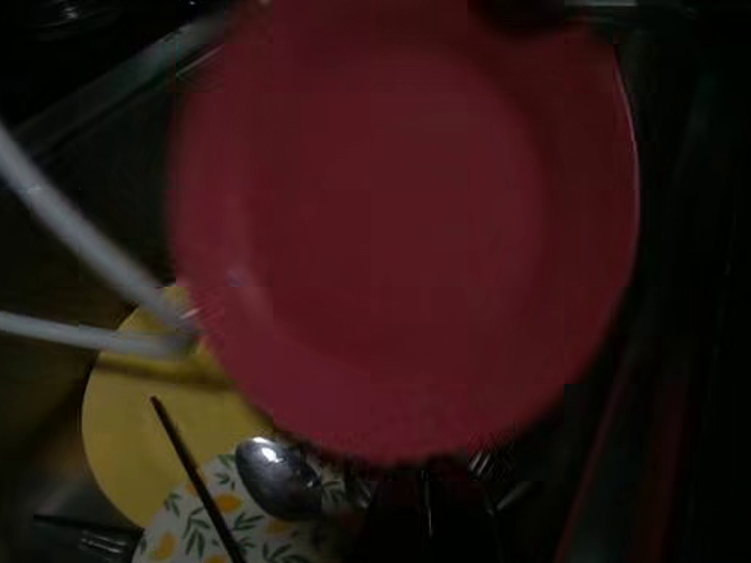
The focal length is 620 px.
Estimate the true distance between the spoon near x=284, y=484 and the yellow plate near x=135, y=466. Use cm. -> 10.1cm
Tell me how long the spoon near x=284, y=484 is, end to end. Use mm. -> 65mm
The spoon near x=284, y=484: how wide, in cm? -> 3.8cm
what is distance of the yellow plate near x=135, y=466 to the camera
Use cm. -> 39.9cm
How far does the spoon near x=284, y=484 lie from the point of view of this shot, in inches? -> 15.0in
